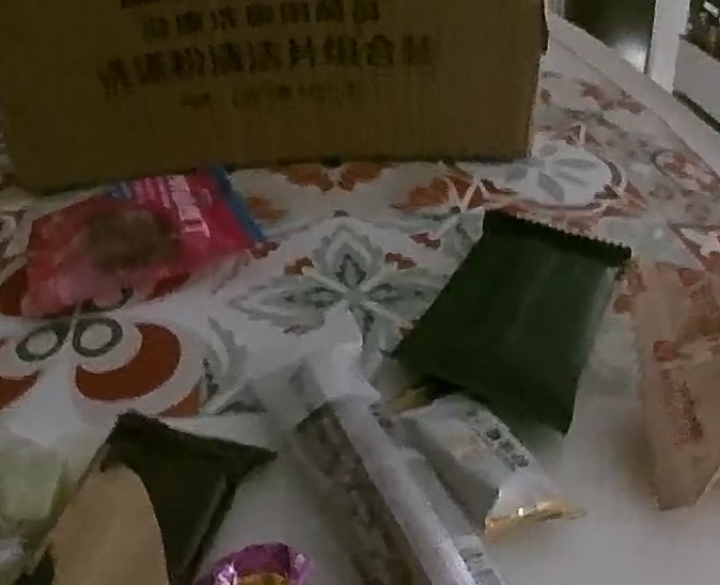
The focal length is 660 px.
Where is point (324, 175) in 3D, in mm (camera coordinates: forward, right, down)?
(279, -14, -50)

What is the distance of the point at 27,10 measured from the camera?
220 millimetres

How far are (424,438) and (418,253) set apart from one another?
3.60 inches

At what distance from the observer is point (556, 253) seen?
211 millimetres

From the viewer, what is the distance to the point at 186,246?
0.673ft

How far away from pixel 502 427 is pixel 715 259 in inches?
5.76

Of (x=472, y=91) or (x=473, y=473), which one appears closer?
(x=473, y=473)

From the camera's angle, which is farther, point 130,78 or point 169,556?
point 130,78

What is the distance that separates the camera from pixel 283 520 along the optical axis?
0.141 m

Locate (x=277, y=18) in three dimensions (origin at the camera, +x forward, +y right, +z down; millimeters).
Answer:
(239, -27, -108)

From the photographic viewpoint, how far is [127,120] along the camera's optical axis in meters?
0.259

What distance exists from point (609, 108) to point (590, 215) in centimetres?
14.5

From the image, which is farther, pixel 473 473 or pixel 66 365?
pixel 66 365

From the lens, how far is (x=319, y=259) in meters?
0.225

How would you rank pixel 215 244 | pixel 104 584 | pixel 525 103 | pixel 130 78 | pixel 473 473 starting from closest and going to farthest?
pixel 104 584
pixel 473 473
pixel 215 244
pixel 130 78
pixel 525 103

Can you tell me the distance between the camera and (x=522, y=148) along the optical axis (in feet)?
0.929

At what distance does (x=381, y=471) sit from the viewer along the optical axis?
0.133 m

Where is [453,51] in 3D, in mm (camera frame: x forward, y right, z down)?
(252, 39, -98)

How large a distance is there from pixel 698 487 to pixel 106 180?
254 mm

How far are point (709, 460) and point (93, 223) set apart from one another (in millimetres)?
199

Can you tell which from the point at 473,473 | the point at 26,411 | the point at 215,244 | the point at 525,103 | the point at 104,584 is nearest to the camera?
the point at 104,584

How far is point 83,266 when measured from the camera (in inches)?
8.09

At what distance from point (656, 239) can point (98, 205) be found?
208 millimetres
